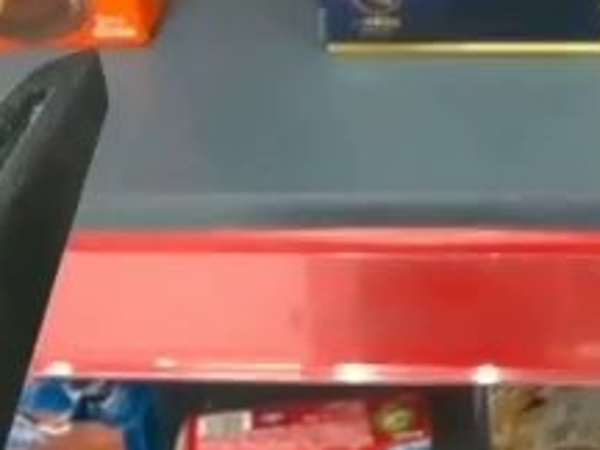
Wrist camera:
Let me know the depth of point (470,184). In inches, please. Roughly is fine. approximately 9 inches
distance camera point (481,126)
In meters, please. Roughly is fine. approximately 0.25 meters
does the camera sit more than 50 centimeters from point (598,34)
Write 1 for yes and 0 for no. 0
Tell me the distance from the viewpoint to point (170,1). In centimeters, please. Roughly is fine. approximately 32 centimeters
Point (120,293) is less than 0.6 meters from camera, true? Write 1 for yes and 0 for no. 1
